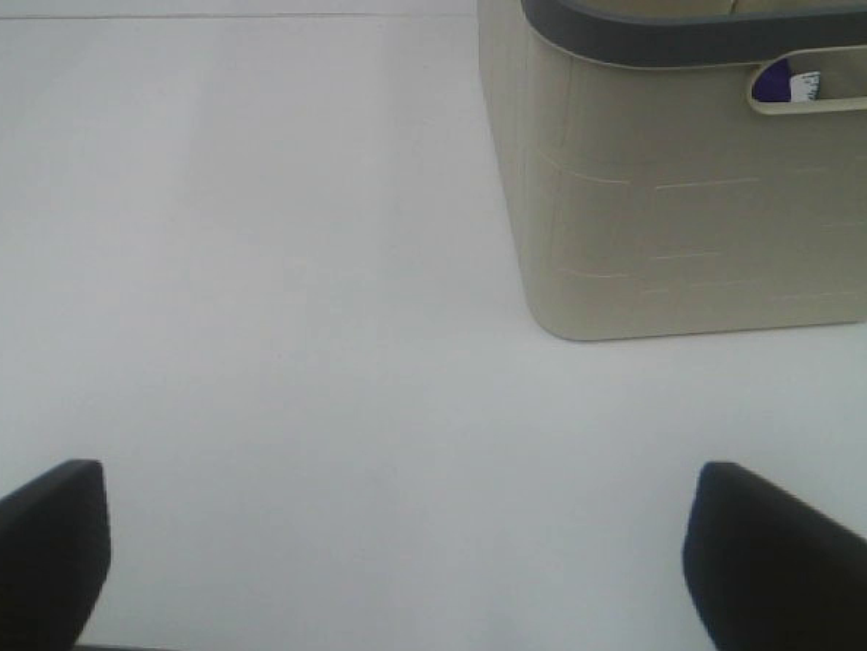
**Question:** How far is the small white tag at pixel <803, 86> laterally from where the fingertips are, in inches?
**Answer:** Right: 6.6 inches

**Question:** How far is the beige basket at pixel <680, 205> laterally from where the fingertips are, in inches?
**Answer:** Right: 5.4 inches

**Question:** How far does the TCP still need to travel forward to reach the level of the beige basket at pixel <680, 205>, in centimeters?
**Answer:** About 24.1 centimeters

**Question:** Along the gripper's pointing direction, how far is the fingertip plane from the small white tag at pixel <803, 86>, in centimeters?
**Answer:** About 21.0 centimeters

